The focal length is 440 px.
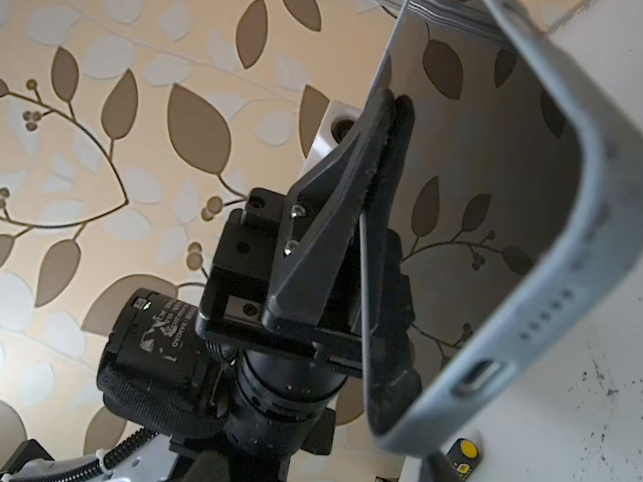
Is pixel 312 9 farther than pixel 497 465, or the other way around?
pixel 312 9

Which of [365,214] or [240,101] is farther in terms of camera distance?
[240,101]

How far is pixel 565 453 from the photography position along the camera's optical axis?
0.366 meters

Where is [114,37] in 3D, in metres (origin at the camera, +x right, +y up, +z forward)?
(-0.345, 0.318, 0.722)

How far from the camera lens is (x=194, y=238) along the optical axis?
725 mm

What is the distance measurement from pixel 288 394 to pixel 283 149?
21.95 inches

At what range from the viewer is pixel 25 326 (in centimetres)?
69.5

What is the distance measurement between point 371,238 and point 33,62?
790 millimetres

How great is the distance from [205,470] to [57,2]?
85.7 centimetres

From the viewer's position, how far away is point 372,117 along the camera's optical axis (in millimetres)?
158

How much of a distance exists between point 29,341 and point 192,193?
0.330 meters

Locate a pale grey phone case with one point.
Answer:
(596, 220)

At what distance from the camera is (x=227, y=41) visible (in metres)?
0.739

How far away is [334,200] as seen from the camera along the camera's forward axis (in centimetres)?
16.7

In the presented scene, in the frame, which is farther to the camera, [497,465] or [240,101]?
[240,101]

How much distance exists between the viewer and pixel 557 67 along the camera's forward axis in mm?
62

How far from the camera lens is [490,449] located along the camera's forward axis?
46.7cm

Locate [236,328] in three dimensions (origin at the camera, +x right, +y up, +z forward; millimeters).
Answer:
(-38, -36, 200)
